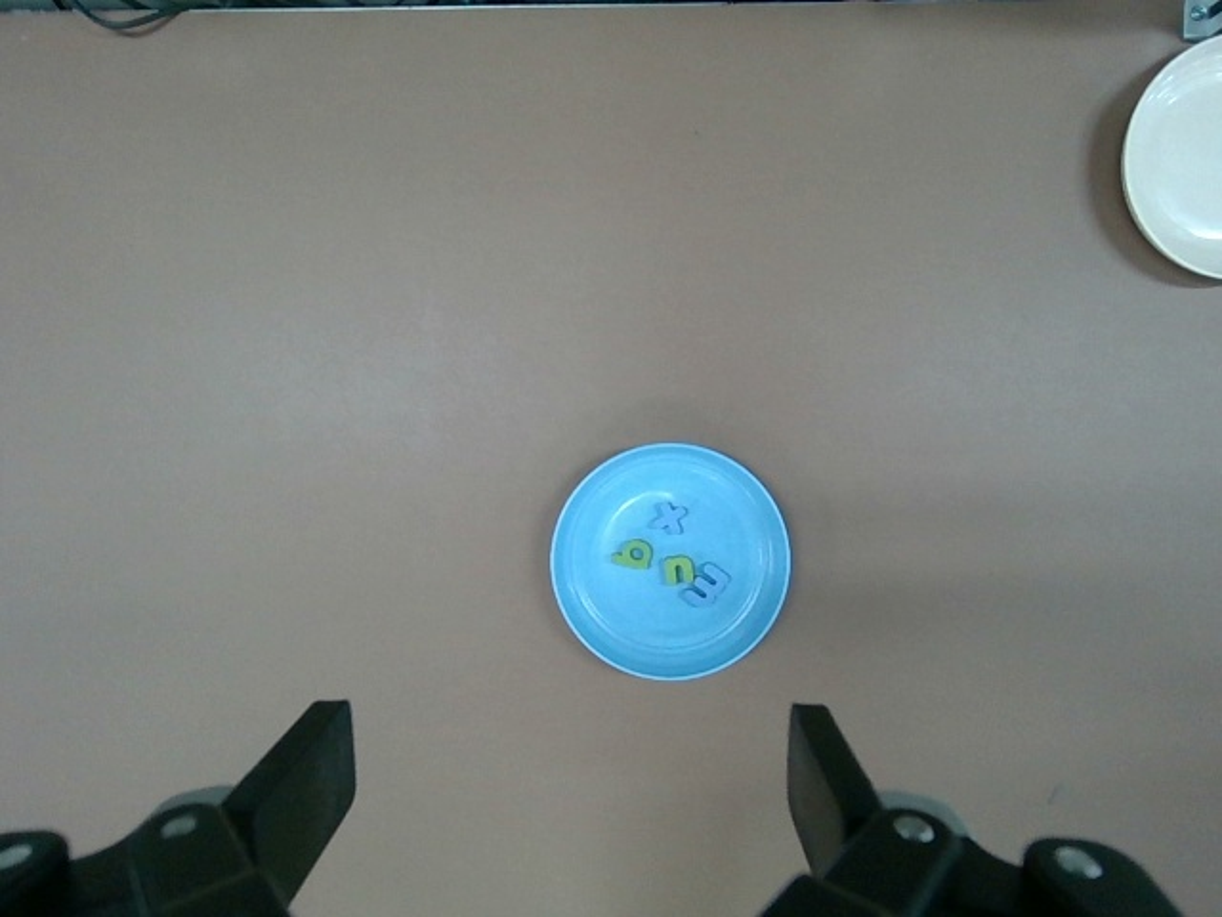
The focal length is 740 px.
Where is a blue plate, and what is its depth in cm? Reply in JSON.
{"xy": [631, 623], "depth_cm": 64.2}
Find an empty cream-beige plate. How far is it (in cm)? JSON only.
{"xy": [1180, 134], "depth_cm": 61.0}
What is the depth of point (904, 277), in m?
0.631
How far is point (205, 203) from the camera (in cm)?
63.4
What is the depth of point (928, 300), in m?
0.632
